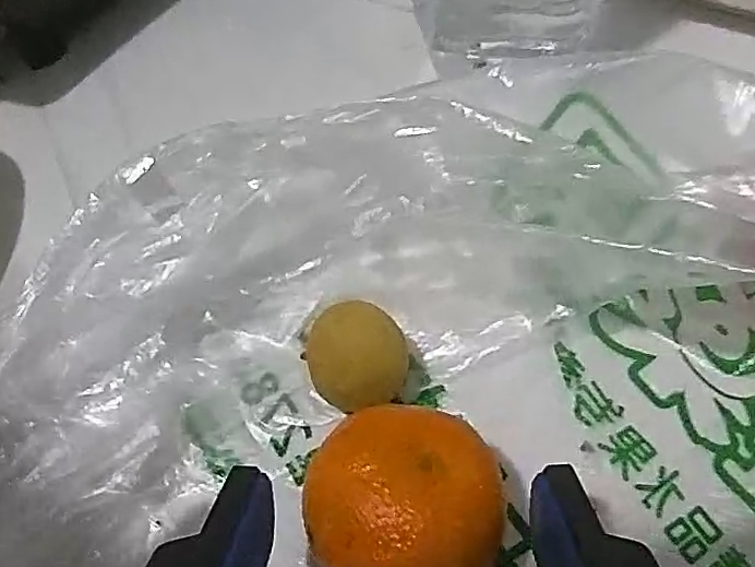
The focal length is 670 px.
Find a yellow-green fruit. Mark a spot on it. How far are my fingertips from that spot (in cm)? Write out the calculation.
Where the fingertips would meet: pixel (406, 489), depth ≈ 12.9 cm
Yellow-green fruit: pixel (358, 355), depth ≈ 15.0 cm
Ahead = object depth - fingertip depth = 15.0 - 12.9 = 2.1 cm
Right of the fingertips ≈ -1.1 cm
Down from the fingertips ≈ -2.5 cm
Total distance = √(ahead² + right² + down²) = √(2.1² + (-1.1)² + (-2.5)²) = 3.4 cm
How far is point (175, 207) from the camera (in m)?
0.15
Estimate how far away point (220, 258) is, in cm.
16.7
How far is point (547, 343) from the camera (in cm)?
16.5
